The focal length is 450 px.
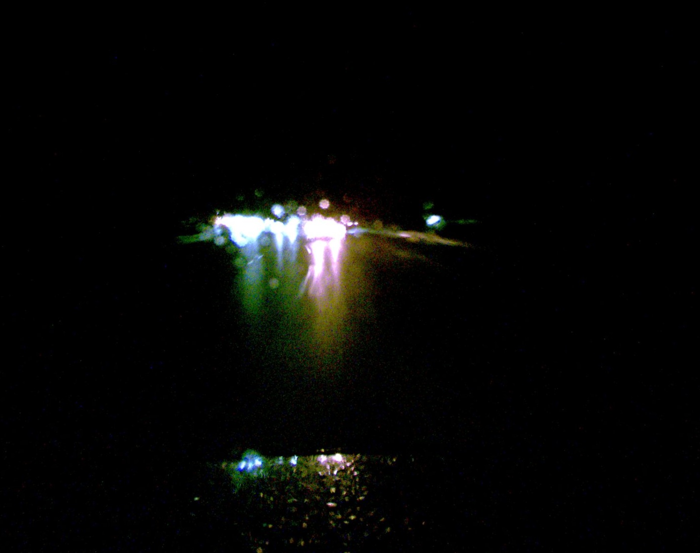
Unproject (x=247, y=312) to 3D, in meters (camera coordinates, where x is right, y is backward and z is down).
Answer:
(-1.89, -8.51, 0.67)

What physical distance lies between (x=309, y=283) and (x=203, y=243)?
66.7 feet

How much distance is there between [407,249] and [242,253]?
861cm

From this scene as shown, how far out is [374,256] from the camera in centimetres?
1822

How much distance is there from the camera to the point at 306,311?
837cm

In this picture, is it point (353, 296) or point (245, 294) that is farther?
point (245, 294)

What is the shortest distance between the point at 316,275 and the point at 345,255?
6026 millimetres

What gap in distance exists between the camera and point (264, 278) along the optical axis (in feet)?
43.4

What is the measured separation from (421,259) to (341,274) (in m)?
4.18

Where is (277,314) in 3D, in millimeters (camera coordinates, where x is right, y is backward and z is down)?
(-1296, -8253, 679)

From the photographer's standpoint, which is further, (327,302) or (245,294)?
(245,294)

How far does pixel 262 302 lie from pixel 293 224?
46293 mm

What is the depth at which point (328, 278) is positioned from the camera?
1265 cm

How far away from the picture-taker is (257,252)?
904 inches

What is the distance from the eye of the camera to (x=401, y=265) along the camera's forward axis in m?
14.5

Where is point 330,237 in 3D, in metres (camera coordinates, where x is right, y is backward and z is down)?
(-1.49, -33.87, -2.91)

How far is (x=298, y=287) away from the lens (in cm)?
1109

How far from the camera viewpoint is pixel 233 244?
30956mm

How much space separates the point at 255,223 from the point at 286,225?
15.8 meters

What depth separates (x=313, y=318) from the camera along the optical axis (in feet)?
25.3
